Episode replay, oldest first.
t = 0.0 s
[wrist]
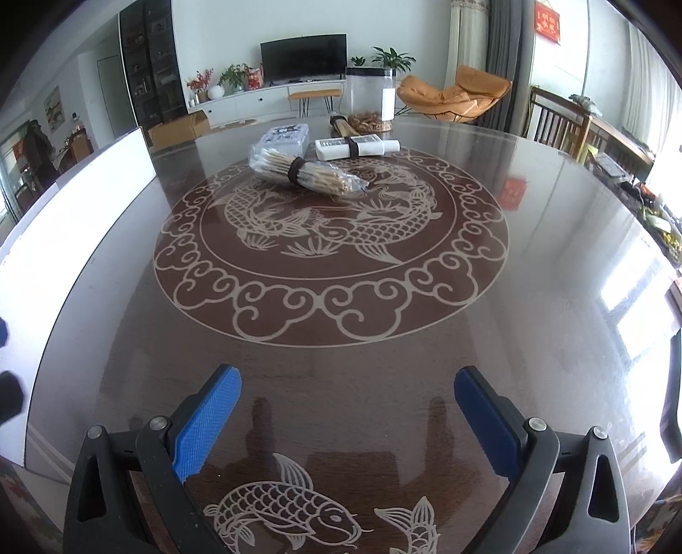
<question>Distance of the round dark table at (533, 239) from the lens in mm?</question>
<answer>206 millimeters</answer>
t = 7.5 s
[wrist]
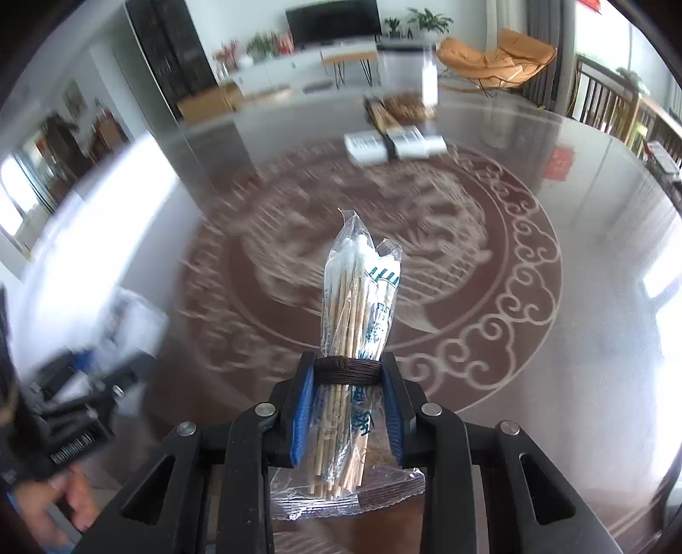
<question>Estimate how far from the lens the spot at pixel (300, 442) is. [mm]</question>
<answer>72 millimeters</answer>
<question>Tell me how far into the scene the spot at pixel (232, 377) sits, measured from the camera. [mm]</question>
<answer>161 millimeters</answer>
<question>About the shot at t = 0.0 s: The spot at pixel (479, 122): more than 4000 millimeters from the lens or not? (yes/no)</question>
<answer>no</answer>
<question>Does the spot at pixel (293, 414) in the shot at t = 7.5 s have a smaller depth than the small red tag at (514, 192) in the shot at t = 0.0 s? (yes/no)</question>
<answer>yes</answer>
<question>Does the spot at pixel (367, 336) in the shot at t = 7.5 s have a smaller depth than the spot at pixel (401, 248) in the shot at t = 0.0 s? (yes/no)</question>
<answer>yes</answer>
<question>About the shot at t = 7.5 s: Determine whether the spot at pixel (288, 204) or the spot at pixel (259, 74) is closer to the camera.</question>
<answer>the spot at pixel (288, 204)</answer>
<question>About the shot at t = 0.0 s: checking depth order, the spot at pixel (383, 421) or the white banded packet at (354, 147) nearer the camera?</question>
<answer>the spot at pixel (383, 421)</answer>
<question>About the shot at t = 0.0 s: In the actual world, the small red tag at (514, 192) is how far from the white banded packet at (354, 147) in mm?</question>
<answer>210 millimeters</answer>
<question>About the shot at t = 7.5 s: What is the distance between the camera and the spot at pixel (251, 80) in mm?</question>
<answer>2020 millimeters</answer>
